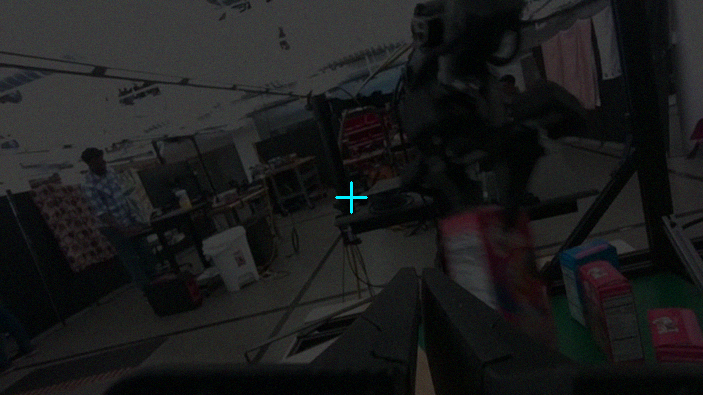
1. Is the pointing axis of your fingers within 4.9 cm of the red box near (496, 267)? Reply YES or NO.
NO.
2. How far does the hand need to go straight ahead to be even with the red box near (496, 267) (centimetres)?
17.6 cm.
